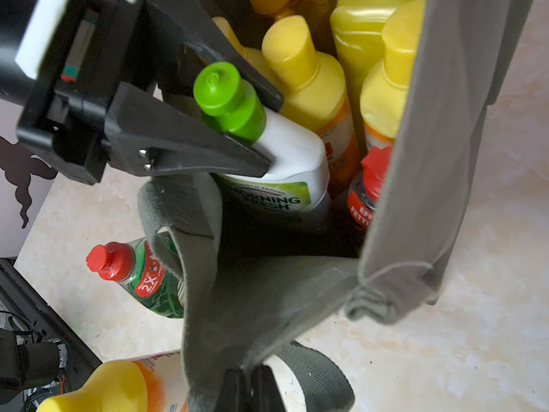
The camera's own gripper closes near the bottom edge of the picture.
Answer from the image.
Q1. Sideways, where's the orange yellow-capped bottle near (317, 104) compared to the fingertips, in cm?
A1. 4.2 right

